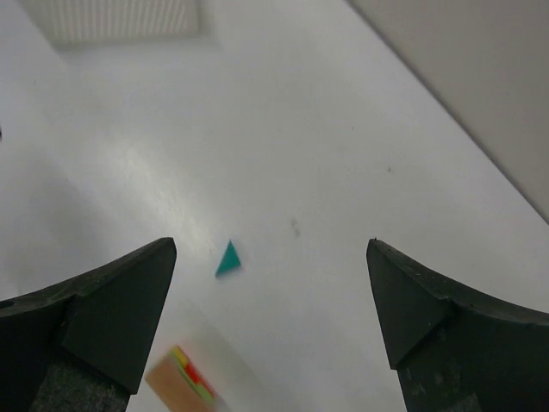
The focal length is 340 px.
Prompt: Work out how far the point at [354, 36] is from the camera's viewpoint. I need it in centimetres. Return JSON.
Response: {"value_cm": 54}

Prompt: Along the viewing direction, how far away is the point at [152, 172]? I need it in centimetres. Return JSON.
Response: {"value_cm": 45}

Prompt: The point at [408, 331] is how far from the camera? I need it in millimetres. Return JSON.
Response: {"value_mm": 100}

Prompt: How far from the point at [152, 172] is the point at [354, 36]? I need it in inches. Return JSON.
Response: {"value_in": 15}

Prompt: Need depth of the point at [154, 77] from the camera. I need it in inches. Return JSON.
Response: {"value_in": 19}

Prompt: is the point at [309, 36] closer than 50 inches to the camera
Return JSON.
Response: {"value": true}

